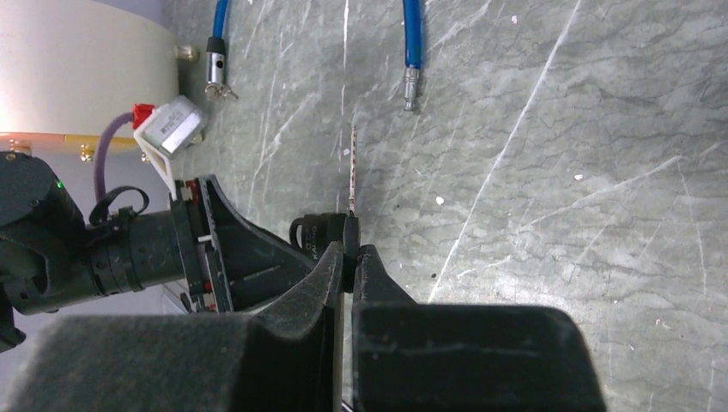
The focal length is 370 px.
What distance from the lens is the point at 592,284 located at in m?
0.216

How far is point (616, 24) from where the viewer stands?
7.83 inches

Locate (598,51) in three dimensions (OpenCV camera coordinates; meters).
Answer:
(0.127, -0.085, 0.206)

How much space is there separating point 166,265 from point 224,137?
300 millimetres

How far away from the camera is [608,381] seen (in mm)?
213

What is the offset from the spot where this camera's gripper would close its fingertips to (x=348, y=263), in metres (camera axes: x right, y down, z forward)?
(-0.002, 0.001, -0.029)

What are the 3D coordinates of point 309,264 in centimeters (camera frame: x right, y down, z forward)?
(-4.8, 4.8, 29.5)

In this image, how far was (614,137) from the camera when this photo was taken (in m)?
0.203

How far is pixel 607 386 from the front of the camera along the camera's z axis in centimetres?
21.3

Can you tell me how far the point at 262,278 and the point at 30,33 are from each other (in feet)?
1.385

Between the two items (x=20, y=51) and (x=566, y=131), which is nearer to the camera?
(x=566, y=131)

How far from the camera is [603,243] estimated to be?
0.691 feet

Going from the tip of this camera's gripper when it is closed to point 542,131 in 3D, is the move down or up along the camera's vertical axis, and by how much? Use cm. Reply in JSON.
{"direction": "up", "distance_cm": 6.4}

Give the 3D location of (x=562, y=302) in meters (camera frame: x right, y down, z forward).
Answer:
(0.118, 0.061, 0.228)

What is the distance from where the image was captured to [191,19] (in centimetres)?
58.6

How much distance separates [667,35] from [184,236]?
1.026 feet

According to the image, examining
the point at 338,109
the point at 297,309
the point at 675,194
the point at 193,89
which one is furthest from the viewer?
the point at 193,89

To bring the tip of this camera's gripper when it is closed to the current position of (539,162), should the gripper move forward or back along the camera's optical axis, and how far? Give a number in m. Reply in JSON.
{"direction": "forward", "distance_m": 0.083}

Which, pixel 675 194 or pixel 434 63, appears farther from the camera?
pixel 434 63

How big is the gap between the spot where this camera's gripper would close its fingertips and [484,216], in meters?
0.141

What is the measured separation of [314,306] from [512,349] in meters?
0.058

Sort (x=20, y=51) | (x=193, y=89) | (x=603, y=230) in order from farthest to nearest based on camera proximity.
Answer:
(x=193, y=89)
(x=20, y=51)
(x=603, y=230)

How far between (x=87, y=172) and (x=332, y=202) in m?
0.531

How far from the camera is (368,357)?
31 millimetres

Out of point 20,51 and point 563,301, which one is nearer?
point 563,301

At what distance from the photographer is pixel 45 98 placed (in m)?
0.426

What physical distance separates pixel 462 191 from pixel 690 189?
5.04 inches
